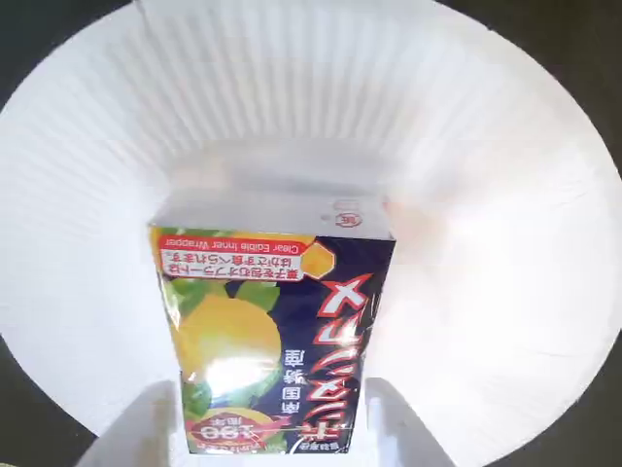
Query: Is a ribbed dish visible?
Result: yes
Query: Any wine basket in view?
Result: no
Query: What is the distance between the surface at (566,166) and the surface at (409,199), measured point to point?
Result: ~0.04 metres
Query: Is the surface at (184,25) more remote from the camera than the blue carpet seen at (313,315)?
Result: I can't see the blue carpet here.
